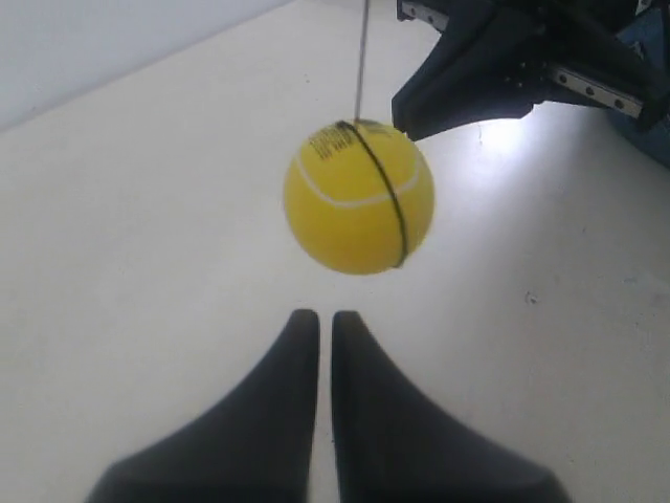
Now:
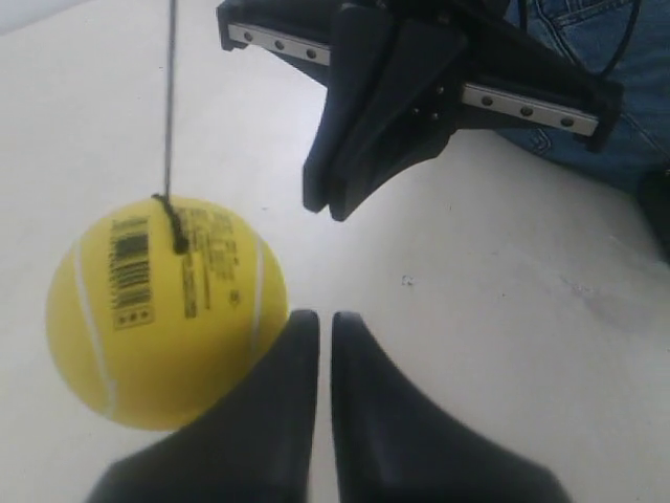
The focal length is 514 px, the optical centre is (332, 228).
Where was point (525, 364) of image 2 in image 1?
[651, 395]
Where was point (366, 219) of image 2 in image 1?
[492, 234]
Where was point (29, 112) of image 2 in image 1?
[202, 121]
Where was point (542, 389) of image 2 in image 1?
[668, 422]
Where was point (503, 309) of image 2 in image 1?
[632, 337]
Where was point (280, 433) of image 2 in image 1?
on the gripper
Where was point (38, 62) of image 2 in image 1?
[209, 77]
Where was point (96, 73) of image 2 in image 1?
[256, 88]
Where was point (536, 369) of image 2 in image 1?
[663, 402]
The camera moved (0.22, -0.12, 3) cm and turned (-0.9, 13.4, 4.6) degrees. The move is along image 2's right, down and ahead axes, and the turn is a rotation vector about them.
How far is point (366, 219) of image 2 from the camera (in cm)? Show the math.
In image 1: (492, 234)
Lens distortion: small
With the camera's turn undone = (492, 234) rotated by (0.9, -13.4, -4.6) degrees = (367, 218)
Disparity in x = 367 - 366 = 1 px, too small to triangulate
Depth ~ 40.8 cm
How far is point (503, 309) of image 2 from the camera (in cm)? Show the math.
In image 1: (632, 337)
Lens distortion: small
With the camera's turn undone = (632, 337) rotated by (0.9, -13.4, -4.6) degrees = (494, 301)
Disparity in x = 494 - 503 = -9 px, too small to triangulate
Depth ~ 35.0 cm
